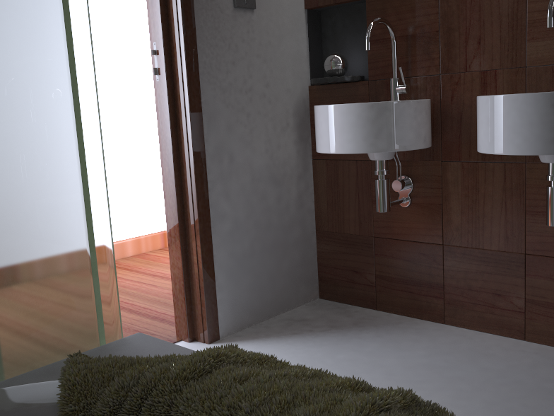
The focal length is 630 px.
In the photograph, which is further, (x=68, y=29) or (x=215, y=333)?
(x=215, y=333)

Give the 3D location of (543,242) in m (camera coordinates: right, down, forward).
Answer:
(0.90, 0.12, 2.11)

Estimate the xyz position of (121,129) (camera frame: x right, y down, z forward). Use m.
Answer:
(-0.96, -0.48, 3.87)

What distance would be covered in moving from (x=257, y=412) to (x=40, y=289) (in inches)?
20.8

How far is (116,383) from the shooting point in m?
0.84

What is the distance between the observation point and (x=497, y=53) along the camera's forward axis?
212cm

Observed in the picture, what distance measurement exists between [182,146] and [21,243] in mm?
1269

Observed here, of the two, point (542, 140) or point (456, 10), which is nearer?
point (542, 140)

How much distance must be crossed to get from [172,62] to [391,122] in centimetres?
81

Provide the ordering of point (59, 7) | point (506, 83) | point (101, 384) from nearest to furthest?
point (101, 384) < point (59, 7) < point (506, 83)

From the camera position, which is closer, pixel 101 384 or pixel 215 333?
pixel 101 384

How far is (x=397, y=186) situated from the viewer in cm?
241

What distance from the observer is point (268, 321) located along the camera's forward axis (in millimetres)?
2591

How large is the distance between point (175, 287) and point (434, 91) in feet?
4.01

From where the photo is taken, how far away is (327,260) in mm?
2784

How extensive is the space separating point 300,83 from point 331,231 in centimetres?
65

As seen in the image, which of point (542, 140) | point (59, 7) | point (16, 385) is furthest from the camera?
point (542, 140)

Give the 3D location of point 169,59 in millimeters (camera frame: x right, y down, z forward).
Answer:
(-386, -531, 2257)

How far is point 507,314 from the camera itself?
7.35 feet

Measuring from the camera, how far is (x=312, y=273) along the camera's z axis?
281 cm

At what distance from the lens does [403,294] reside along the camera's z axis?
253 centimetres

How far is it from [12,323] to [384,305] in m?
1.80

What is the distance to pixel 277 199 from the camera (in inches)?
103
